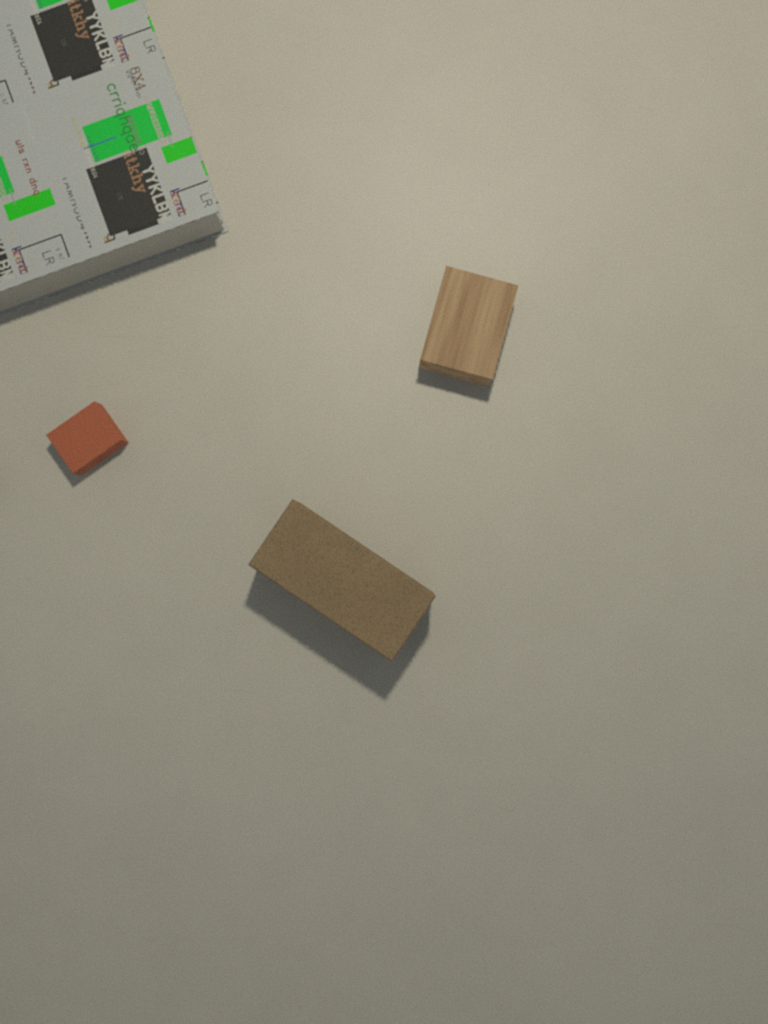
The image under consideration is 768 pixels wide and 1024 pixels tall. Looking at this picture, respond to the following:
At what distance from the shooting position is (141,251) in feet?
1.371

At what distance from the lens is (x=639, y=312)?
0.427 m

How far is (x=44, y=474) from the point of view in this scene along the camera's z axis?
424mm

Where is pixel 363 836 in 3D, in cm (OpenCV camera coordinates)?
(-1.1, 16.7, 41.7)

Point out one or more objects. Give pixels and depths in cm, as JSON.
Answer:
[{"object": "box", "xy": [342, 579], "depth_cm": 38.6}]

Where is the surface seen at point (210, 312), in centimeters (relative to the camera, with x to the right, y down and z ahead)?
(-9.1, -10.5, 42.7)

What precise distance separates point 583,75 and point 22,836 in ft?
1.621

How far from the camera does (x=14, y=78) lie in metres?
0.405

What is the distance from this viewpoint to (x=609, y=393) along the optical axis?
42.5 cm

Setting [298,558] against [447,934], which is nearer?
[298,558]

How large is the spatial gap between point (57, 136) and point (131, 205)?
51 millimetres

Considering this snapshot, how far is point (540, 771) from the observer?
1.373ft

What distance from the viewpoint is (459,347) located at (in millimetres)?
407

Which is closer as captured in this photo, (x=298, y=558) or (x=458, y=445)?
(x=298, y=558)

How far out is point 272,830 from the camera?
1.370 feet

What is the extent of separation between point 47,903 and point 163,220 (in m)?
0.351

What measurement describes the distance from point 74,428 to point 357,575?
0.164m
